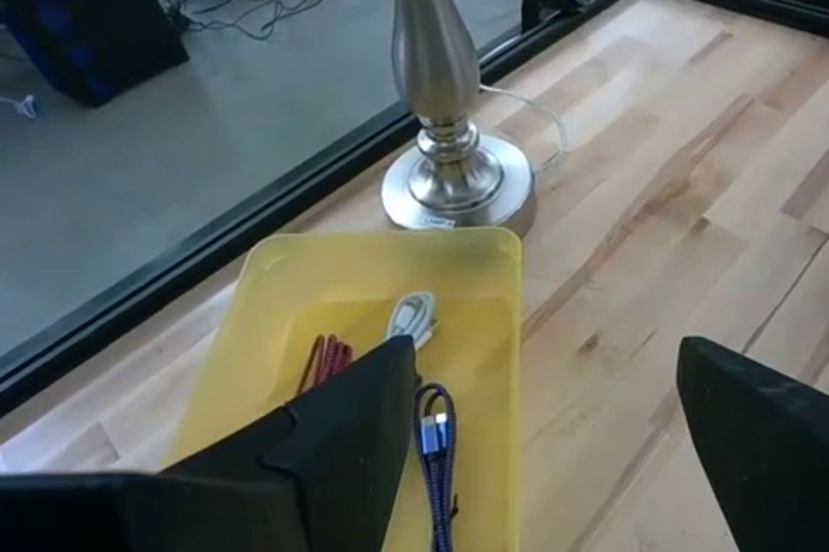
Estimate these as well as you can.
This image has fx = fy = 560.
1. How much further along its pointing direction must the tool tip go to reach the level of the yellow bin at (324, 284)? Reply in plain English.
Along the tool axis, the yellow bin sits beyond the tool tip by 28.4cm.
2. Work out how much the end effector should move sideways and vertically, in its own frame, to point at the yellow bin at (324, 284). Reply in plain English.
Aligning the claw with the yellow bin at (324, 284) in the gripper's frame takes 14.0cm to the left and 10.0cm down.
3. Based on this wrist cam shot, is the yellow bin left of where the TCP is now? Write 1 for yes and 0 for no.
1
